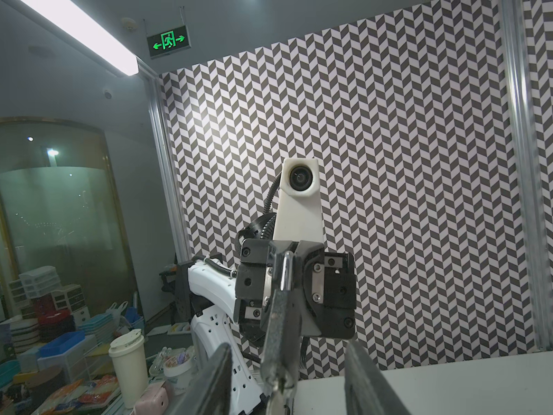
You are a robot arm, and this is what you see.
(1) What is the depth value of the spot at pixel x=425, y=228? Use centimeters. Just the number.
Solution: 65.0
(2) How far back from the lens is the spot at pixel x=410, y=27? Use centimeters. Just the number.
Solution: 63.3
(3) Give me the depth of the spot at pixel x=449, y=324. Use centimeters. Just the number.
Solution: 64.9
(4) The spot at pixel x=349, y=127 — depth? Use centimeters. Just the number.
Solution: 66.6
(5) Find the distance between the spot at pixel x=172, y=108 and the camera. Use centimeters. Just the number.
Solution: 74.8
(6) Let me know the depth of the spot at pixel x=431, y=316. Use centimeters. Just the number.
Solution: 65.6
